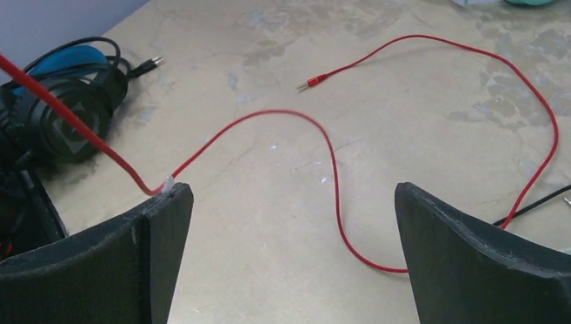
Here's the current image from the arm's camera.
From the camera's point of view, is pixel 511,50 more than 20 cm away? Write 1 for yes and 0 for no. 1
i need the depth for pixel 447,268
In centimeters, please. 9.9
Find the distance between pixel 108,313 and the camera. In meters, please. 0.087
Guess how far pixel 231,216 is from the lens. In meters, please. 0.384
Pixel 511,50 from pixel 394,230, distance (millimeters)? 244
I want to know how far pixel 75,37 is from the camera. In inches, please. 25.6
